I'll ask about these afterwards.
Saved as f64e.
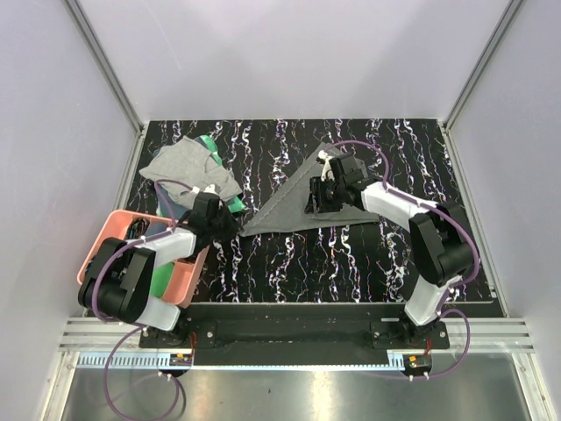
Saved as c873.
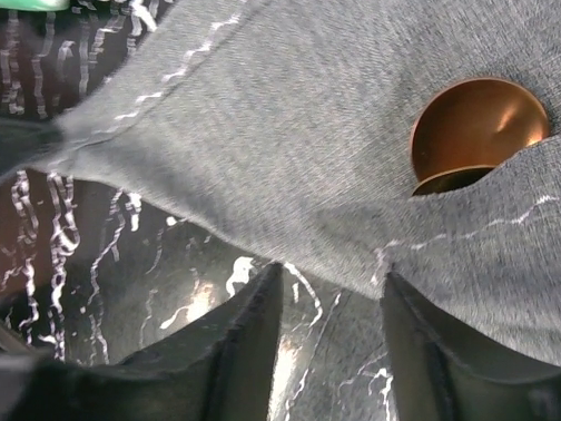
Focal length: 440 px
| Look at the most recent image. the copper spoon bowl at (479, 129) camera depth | 16.0 cm |
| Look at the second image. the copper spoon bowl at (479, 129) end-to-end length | 4.8 cm |
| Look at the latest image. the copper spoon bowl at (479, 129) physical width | 3.3 cm |
